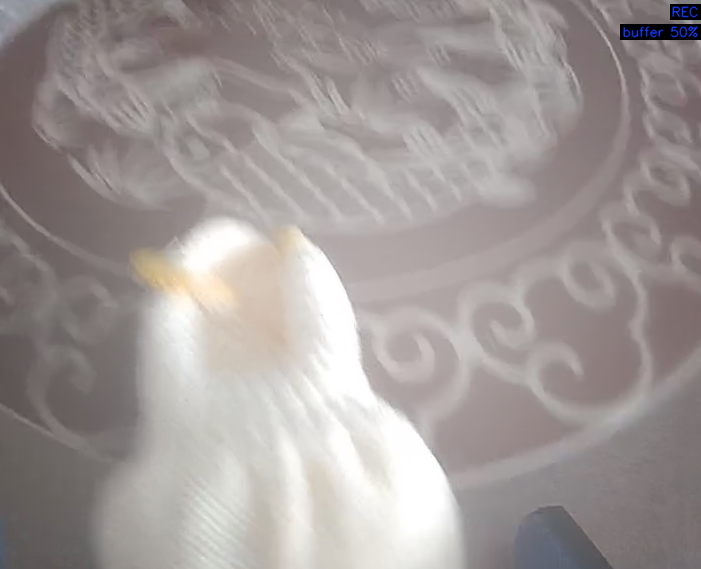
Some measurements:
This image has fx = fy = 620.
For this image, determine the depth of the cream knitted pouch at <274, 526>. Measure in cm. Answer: The distance from the camera to the cream knitted pouch at <274, 526> is 8.9 cm.
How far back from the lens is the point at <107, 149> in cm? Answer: The camera is separated from the point at <107, 149> by 19.1 cm.
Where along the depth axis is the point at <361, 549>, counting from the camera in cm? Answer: The point at <361, 549> lies at roughly 8.8 cm from the camera.
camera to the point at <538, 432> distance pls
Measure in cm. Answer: The distance from the camera to the point at <538, 432> is 13.8 cm.
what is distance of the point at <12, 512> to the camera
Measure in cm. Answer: In this image, the depth of the point at <12, 512> is roughly 12.7 cm.
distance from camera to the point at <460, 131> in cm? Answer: The depth of the point at <460, 131> is 18.9 cm.
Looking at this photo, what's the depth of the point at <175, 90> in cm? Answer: The picture puts the point at <175, 90> at a depth of 20.5 cm.
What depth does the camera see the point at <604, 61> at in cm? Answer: The camera depth at the point at <604, 61> is 21.0 cm.
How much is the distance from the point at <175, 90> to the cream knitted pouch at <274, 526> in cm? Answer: From the point at <175, 90> to the cream knitted pouch at <274, 526> it is 16.5 cm.
